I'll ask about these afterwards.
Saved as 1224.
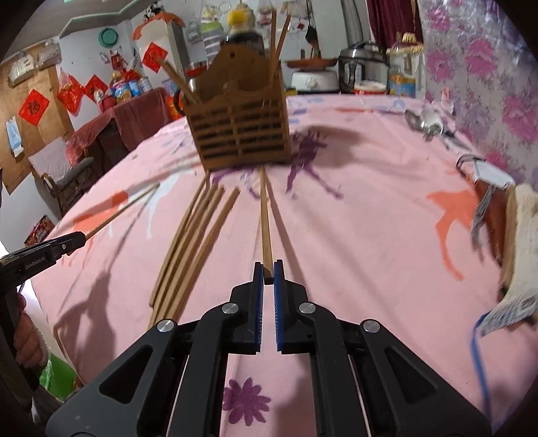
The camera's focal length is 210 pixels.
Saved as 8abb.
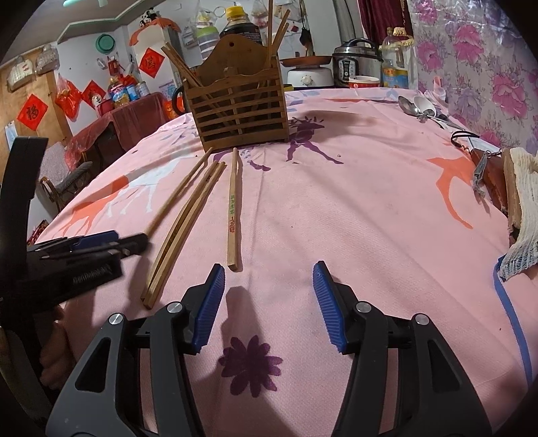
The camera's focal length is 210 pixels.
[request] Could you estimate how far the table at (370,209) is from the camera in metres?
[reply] 0.155 metres
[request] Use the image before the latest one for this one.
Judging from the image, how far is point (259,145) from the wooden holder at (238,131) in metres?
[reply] 0.037 metres
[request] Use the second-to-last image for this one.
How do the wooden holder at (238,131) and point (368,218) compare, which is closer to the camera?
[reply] point (368,218)
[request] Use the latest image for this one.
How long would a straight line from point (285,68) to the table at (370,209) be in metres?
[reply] 0.952 metres
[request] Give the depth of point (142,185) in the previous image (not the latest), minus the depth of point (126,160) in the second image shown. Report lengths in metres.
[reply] -0.129 metres
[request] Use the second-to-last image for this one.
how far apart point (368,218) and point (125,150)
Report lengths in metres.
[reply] 2.052 metres
